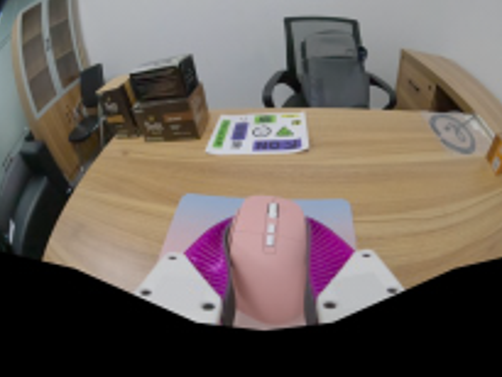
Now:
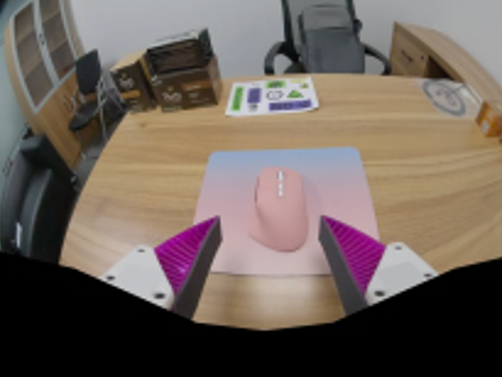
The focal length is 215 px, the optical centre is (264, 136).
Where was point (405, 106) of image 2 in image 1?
[409, 146]
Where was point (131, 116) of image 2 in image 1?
[116, 141]
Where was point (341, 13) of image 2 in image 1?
[346, 40]
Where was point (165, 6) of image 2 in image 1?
[169, 26]
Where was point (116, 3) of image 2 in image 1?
[122, 19]
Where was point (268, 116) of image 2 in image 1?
[251, 156]
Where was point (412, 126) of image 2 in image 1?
[416, 170]
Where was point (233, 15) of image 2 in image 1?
[237, 41]
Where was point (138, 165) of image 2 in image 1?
[113, 196]
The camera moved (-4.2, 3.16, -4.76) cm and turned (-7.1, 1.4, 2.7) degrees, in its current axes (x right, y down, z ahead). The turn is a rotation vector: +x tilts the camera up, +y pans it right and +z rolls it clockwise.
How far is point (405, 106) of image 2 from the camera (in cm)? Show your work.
In image 1: (409, 146)
Lens distortion: too large to triangulate
Depth ≈ 42.0 cm
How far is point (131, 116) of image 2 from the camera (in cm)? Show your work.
In image 1: (116, 141)
Lens distortion: too large to triangulate
Depth ≈ 52.5 cm
